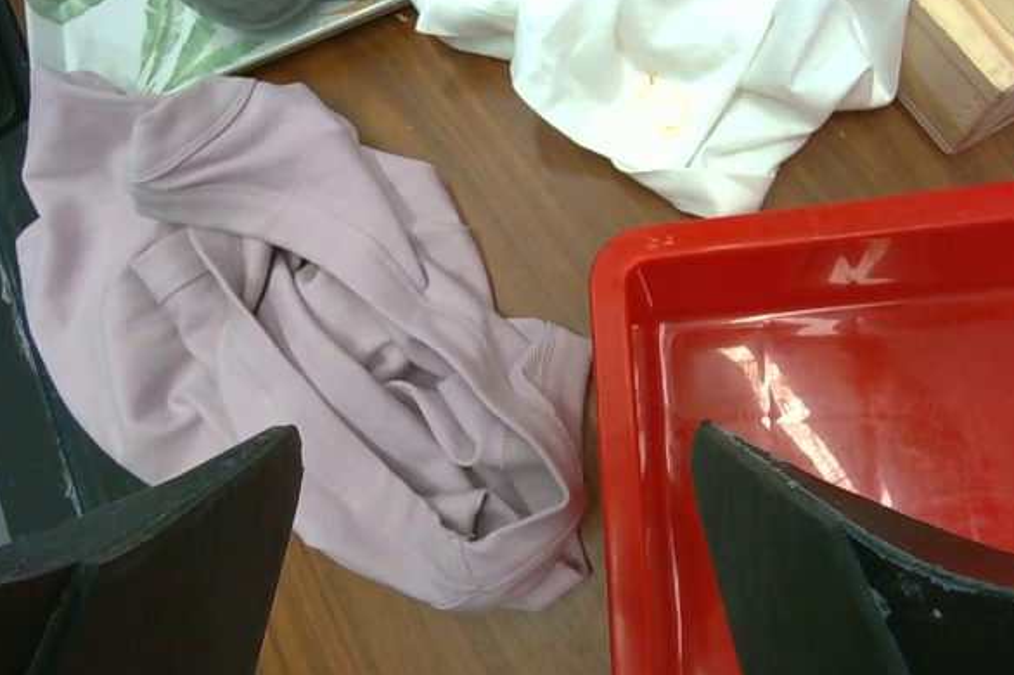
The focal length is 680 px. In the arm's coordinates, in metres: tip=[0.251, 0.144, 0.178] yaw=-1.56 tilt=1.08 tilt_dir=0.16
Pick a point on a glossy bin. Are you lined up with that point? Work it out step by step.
Glossy bin: at (860, 338)
Spot straight below the gripper: (585, 461)
Error right in the picture ≈ 0.112 m
Error up in the picture ≈ 0.051 m
Picture right, in the arm's axes = (cos(yaw), sin(yaw)) = (cos(-1.56), sin(-1.56)) = (0.011, -1.000)
Picture up, in the arm's axes = (-sin(yaw), cos(yaw)) = (1.000, 0.011)
Move = error right × picture right + error up × picture up = 0.112 × (0.011, -1.000) + 0.051 × (1.000, 0.011) = (0.052, -0.111) m
Target = tip + move = (0.251, 0.144) + (0.052, -0.111) = (0.303, 0.033) m
Distance to move = √(0.052² + (-0.111)²) = 0.123 m
Lined up (within 0.02 m)? 0.123 ≥ 0.02, so no
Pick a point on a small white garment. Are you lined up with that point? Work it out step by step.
Small white garment: at (687, 54)
Spot straight below the gripper: (585, 461)
Error right in the picture ≈ 0.049 m
Error up in the picture ≈ 0.173 m
Picture right, in the arm's axes = (cos(yaw), sin(yaw)) = (cos(-1.56), sin(-1.56)) = (0.011, -1.000)
Picture up, in the arm's axes = (-sin(yaw), cos(yaw)) = (1.000, 0.011)
Move = error right × picture right + error up × picture up = 0.049 × (0.011, -1.000) + 0.173 × (1.000, 0.011) = (0.174, -0.047) m
Target = tip + move = (0.251, 0.144) + (0.174, -0.047) = (0.425, 0.097) m
Distance to move = √(0.174² + (-0.047)²) = 0.180 m
Lined up (within 0.02 m)? 0.180 ≥ 0.02, so no
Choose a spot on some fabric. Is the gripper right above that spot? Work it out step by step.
Fabric: at (237, 270)
Spot straight below the gripper: (585, 461)
Error right in the picture ≈ -0.163 m
Error up in the picture ≈ 0.092 m
Picture right, in the arm's axes = (cos(yaw), sin(yaw)) = (cos(-1.56), sin(-1.56)) = (0.011, -1.000)
Picture up, in the arm's axes = (-sin(yaw), cos(yaw)) = (1.000, 0.011)
Move = error right × picture right + error up × picture up = -0.163 × (0.011, -1.000) + 0.092 × (1.000, 0.011) = (0.090, 0.164) m
Target = tip + move = (0.251, 0.144) + (0.090, 0.164) = (0.341, 0.308) m
Distance to move = √(0.090² + 0.164²) = 0.187 m
Lined up (within 0.02 m)? 0.187 ≥ 0.02, so no
